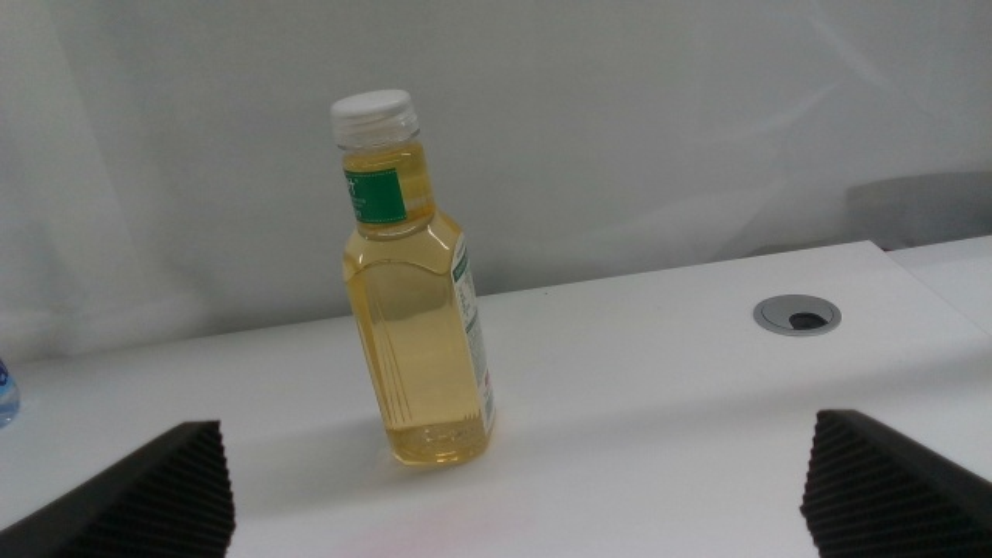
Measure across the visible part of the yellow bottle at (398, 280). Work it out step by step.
True span ≈ 6.3 cm
Edges: (348, 290), (470, 267)
Apparent span = sqrt((470 - 348)^2 + (290 - 267)^2) = 124 px
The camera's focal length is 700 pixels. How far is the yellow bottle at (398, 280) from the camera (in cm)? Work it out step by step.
Distance = focal length * true span / apparent span = 700 * 6.3 / 124 = 35.6 cm
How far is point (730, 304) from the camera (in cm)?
51.5
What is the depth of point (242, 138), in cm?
53.2
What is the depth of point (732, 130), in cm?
56.7
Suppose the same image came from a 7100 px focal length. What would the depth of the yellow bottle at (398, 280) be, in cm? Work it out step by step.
Distance = focal length * true span / apparent span = 7100 * 6.3 / 124 = 360.7 cm
